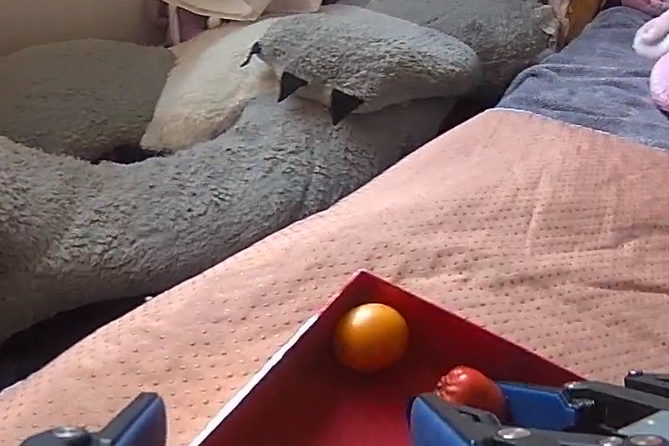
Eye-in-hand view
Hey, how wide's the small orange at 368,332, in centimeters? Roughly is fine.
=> 3 cm wide.
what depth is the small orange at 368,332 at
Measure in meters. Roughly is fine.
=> I'd say 0.26 m.
